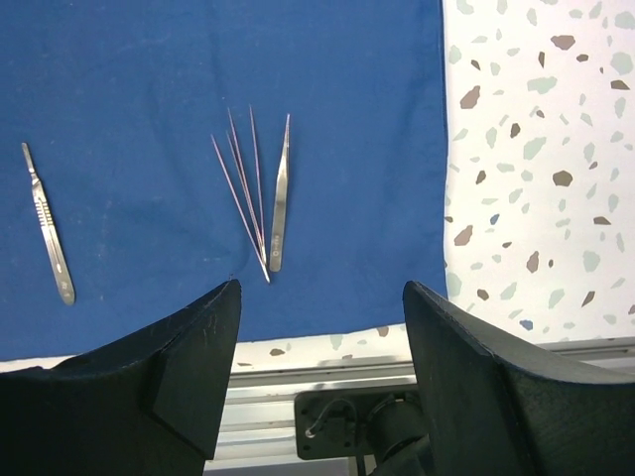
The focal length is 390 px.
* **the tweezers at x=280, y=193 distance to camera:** 32.5 centimetres.
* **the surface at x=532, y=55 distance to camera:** 32.5 centimetres.
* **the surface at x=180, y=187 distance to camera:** 31.9 centimetres.
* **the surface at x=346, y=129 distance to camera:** 32.2 centimetres.
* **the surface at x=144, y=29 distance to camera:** 29.1 centimetres.
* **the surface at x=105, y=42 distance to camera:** 29.1 centimetres.
